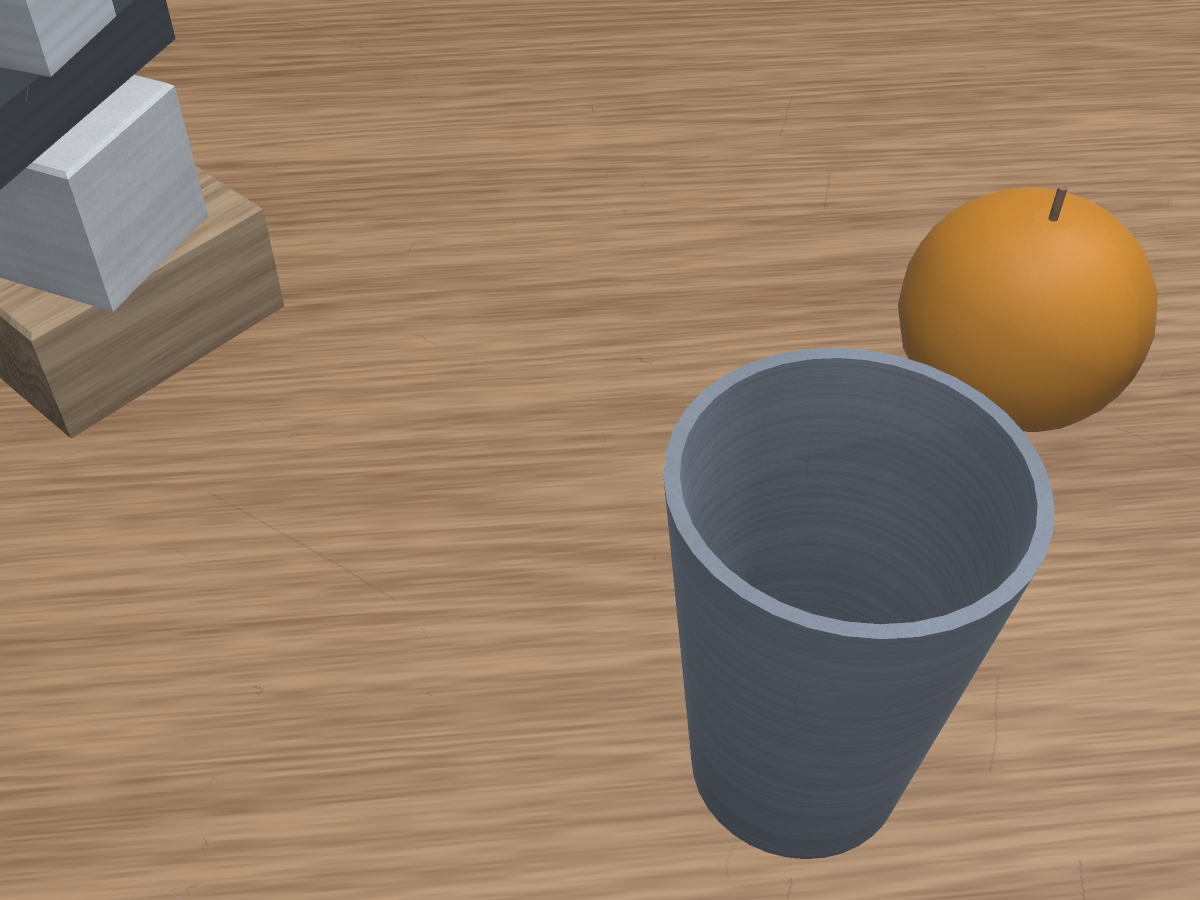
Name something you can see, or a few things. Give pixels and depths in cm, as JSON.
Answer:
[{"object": "block", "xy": [104, 200], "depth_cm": 35.0}]

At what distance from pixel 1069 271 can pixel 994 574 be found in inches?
4.81

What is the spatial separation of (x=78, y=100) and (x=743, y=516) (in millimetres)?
203

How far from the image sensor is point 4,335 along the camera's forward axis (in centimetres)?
37.7

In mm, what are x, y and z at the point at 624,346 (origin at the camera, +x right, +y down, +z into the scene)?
(8, -32, 421)

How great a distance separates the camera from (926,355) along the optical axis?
0.374 meters

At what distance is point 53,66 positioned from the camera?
1.083 ft

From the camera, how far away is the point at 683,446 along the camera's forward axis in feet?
0.831

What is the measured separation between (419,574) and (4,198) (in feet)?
0.476

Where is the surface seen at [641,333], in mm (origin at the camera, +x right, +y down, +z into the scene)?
(13, -37, 425)

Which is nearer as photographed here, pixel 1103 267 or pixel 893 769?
pixel 893 769

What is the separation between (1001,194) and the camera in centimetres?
37.5

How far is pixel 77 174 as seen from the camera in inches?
13.30

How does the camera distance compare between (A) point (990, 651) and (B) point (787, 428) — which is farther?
(A) point (990, 651)

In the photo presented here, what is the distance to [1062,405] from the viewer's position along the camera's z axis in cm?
36.3

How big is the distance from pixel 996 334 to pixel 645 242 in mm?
140

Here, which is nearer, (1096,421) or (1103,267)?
(1103,267)

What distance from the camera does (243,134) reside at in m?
0.498
